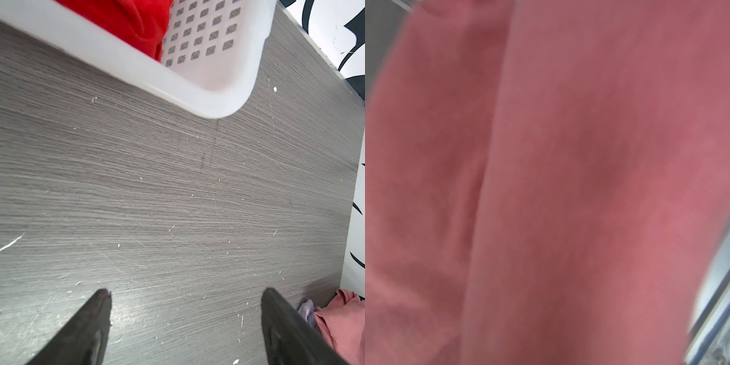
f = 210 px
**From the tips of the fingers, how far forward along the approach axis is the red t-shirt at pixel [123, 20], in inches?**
The red t-shirt at pixel [123, 20] is 4.7 inches ahead.

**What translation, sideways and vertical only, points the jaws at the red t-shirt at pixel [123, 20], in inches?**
That's 1.6 inches to the left and 4.6 inches up.

